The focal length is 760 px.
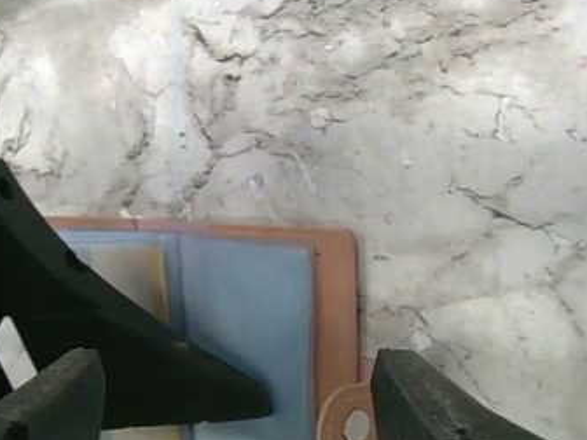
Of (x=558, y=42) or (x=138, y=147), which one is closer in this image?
(x=558, y=42)

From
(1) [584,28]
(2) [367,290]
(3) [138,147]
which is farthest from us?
(3) [138,147]

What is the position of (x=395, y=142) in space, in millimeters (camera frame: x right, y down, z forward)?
(29, -22, 220)

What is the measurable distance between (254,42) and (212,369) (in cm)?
10.7

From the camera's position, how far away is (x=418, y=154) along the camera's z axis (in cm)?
21.6

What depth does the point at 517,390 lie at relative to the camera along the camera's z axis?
0.667ft

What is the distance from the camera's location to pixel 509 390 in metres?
0.205

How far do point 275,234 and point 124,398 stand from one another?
0.249 feet

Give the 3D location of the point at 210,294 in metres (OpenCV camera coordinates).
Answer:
(-0.030, 0.027, 0.271)

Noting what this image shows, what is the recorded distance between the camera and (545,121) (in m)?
0.193

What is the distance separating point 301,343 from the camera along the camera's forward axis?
0.247 meters

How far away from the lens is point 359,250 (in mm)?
231

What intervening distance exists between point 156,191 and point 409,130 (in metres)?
0.109

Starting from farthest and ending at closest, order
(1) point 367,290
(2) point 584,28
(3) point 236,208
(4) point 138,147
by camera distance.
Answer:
(4) point 138,147
(3) point 236,208
(1) point 367,290
(2) point 584,28

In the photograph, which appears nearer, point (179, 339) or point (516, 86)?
point (516, 86)

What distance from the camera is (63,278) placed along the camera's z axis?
23.3cm

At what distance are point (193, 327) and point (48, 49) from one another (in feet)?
0.442

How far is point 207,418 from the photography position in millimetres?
255

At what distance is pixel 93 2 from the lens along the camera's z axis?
29.7 centimetres

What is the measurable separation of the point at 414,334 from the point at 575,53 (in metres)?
0.088

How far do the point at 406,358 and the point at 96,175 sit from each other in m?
0.203

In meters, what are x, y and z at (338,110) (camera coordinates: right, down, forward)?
(0.013, -0.032, 0.232)

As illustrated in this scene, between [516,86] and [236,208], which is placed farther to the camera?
[236,208]
